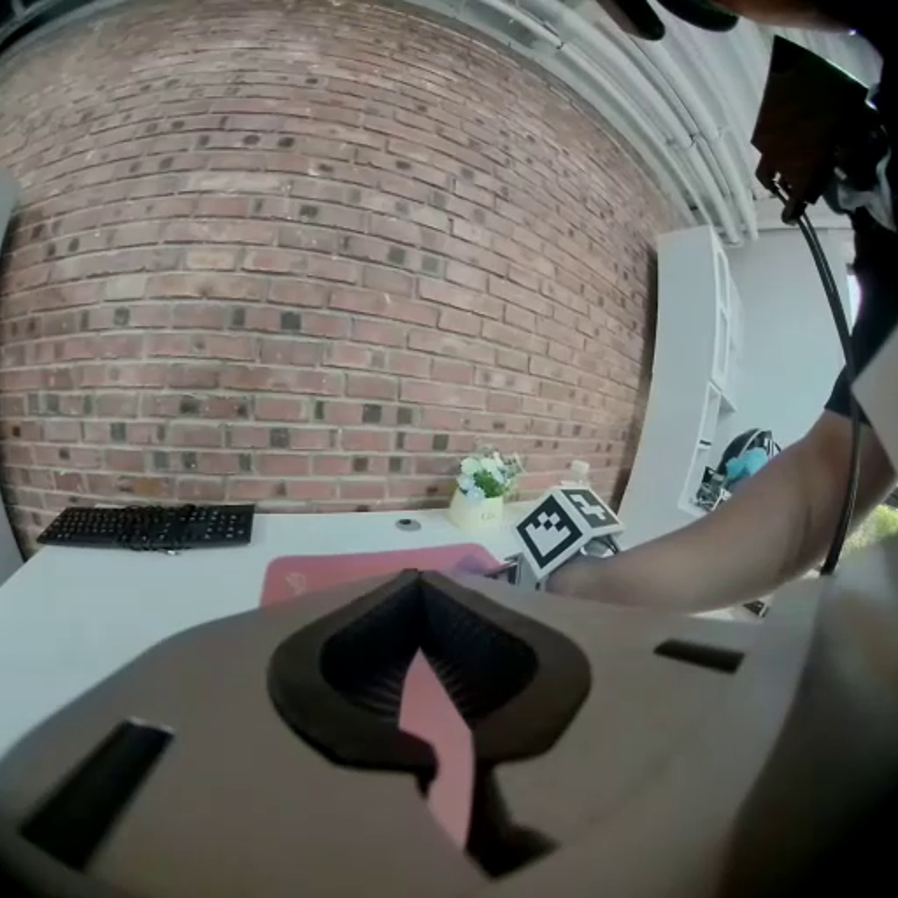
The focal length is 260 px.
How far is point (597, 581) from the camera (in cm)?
19.2
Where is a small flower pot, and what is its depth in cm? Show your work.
Pixel: (469, 516)
Opposite edges: (449, 511), (502, 511)
Size in the image = 502 - 449 = 53 px
True size ~ 12.1 cm
Distance = focal length * true size / size in the image = 260 * 12.1 / 53 = 59.4 cm
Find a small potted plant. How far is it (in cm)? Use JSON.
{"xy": [484, 481], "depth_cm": 53.5}
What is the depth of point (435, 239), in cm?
51.8
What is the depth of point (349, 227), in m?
0.449
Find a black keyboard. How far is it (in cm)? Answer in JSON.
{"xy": [181, 528], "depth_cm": 36.4}
